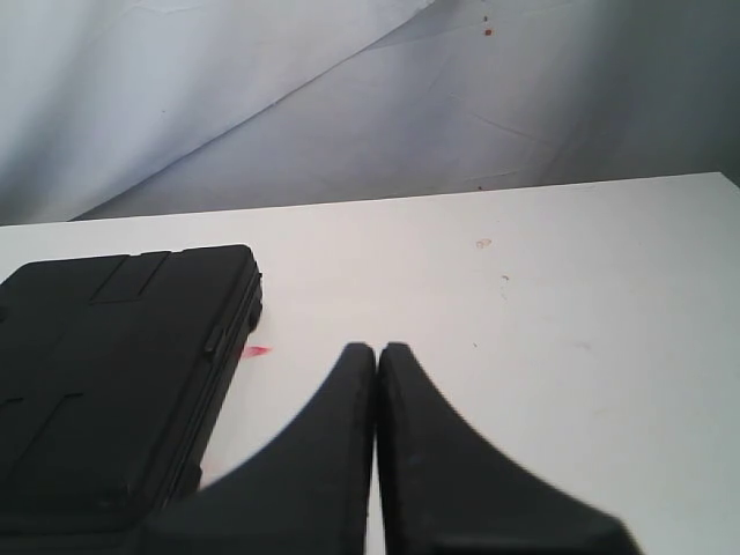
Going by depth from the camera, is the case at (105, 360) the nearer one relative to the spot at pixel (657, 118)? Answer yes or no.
yes
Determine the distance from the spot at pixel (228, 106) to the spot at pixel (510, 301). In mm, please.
695 mm
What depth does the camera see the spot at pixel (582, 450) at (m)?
0.361 m
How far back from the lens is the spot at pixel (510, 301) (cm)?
50.8 cm
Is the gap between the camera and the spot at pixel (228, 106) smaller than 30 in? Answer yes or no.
no
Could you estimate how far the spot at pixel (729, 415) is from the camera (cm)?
37.2 cm
